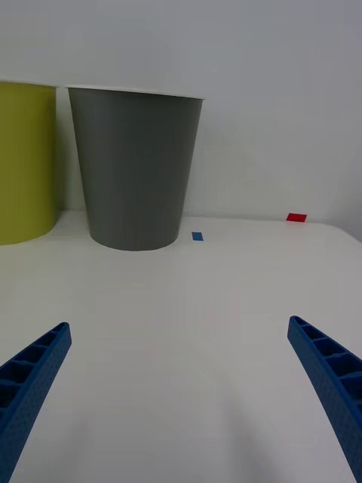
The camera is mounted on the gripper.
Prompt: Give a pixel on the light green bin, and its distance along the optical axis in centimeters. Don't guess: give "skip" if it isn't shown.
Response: 27,162, 41.8 cm

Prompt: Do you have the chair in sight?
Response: no

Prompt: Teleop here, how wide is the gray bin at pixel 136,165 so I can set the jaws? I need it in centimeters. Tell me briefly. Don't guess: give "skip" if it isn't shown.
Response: For the gray bin at pixel 136,165, the width is 16.6 cm.

